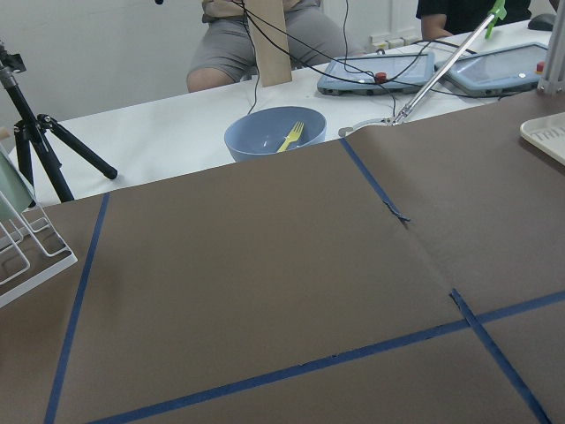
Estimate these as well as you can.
| camera-to-point at (360, 173) distance | 61cm |
| closest between the point at (555, 361) and the point at (540, 244) | the point at (555, 361) |
| the point at (17, 197) distance from viewpoint | 51cm |
| the point at (199, 300) distance from the point at (347, 121) | 65cm |
| the point at (347, 121) depth (from camera) | 97cm |
| farther item, the point at (199, 300) vs the point at (295, 89) | the point at (295, 89) |
